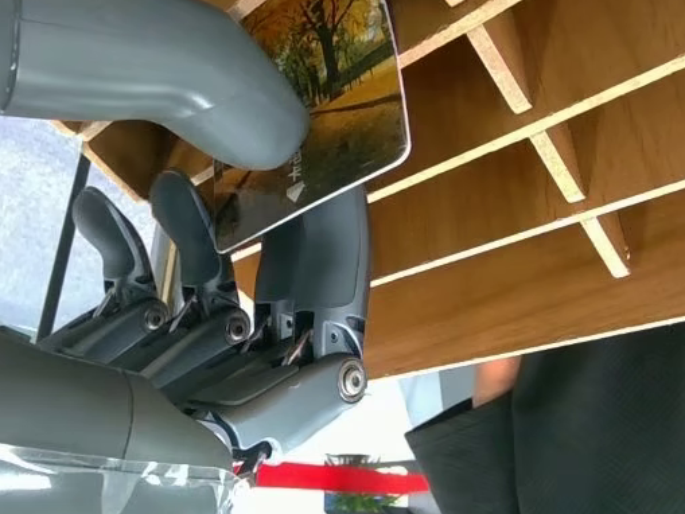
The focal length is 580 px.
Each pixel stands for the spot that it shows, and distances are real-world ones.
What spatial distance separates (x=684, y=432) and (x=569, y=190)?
600mm

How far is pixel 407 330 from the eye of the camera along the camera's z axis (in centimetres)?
19.4

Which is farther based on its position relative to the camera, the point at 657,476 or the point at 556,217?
the point at 657,476

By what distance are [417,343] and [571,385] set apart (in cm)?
52.6

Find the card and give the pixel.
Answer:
(333,84)

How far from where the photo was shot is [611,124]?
136 millimetres

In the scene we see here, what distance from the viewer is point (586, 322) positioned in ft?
0.505

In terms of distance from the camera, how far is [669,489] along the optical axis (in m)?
0.599

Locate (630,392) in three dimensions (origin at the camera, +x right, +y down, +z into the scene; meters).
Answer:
(0.307, 0.145, 0.633)

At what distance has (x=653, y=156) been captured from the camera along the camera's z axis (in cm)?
12.8

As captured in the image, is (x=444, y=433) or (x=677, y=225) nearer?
(x=677, y=225)

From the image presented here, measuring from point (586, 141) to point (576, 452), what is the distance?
582 mm

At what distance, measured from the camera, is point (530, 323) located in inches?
6.49

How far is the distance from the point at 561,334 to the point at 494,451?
0.576 meters

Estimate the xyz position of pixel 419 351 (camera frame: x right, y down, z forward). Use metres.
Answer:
(0.024, 0.031, 0.188)

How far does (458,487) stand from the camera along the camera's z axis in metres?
0.702

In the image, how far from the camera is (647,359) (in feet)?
2.103

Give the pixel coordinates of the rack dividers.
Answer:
[545,112]
